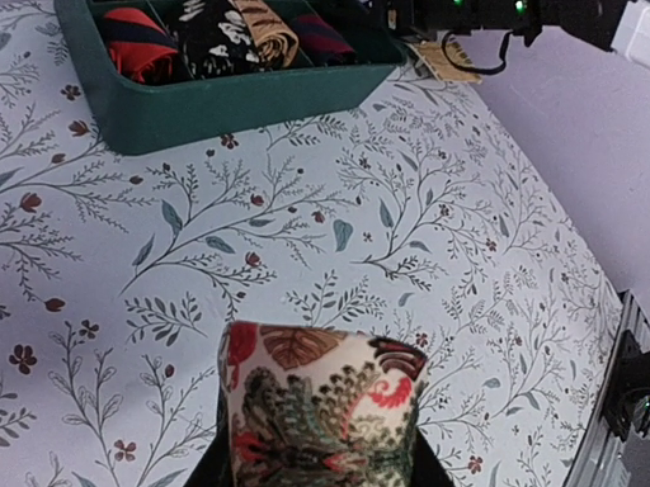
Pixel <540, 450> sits 370 mm from the camera.
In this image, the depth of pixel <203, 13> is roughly 282 mm.
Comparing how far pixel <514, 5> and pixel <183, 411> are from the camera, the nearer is pixel <183, 411>.
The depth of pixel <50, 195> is 254 mm.
